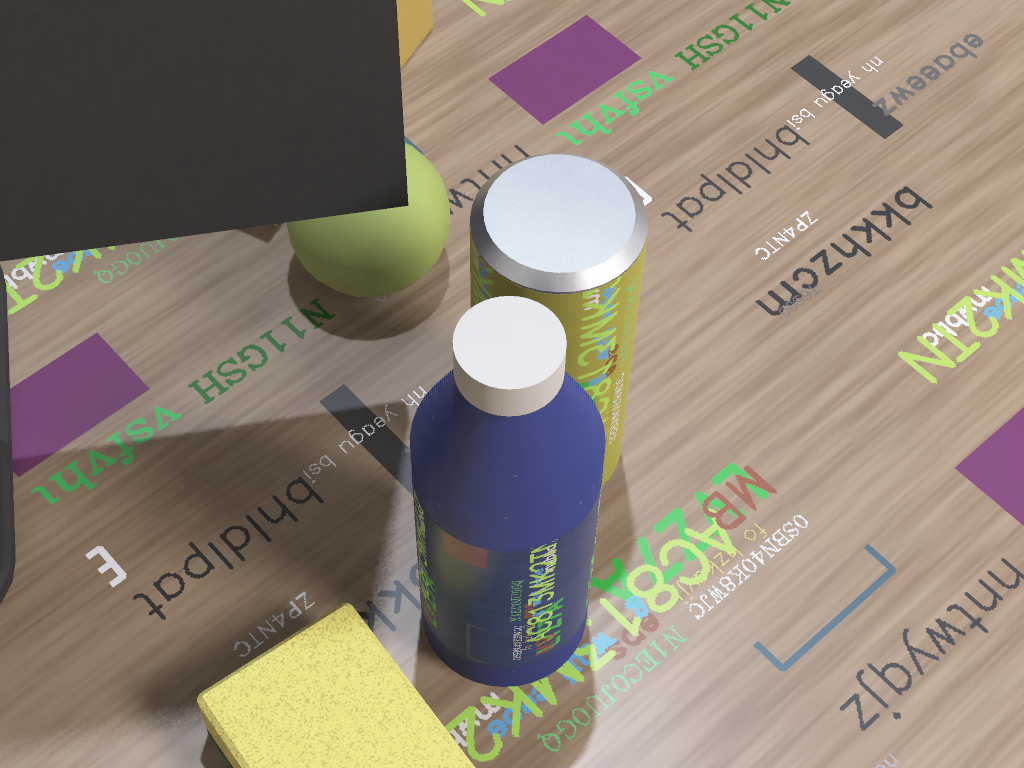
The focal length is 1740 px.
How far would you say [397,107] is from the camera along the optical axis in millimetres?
526

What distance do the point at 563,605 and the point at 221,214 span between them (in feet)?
0.54

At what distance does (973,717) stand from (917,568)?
56 mm

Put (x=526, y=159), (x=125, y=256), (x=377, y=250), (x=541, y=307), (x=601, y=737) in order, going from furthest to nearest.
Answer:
(x=125, y=256) → (x=377, y=250) → (x=601, y=737) → (x=526, y=159) → (x=541, y=307)

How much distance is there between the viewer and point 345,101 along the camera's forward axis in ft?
1.71

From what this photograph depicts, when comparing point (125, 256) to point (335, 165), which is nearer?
point (335, 165)

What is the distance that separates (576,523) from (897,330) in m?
0.21

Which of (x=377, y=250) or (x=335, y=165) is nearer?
(x=335, y=165)

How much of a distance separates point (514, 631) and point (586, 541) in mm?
43

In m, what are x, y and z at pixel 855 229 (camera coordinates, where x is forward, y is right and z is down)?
(0.683, 0.135, -0.061)

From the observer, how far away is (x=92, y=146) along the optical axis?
51.6 centimetres

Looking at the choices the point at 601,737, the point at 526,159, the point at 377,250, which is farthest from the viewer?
the point at 377,250

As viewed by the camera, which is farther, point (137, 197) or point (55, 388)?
point (55, 388)

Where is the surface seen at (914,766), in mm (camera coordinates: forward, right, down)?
(561, 130, 123)

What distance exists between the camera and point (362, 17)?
493 mm

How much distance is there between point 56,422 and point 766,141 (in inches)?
11.87

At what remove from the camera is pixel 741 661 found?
580 mm

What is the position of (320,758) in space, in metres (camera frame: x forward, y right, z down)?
(0.530, -0.058, 0.114)

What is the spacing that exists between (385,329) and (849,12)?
25.7cm

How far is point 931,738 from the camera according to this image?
56.6cm

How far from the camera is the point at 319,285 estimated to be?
0.67 m

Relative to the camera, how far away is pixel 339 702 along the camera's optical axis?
21.25 inches

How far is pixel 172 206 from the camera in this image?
544 mm
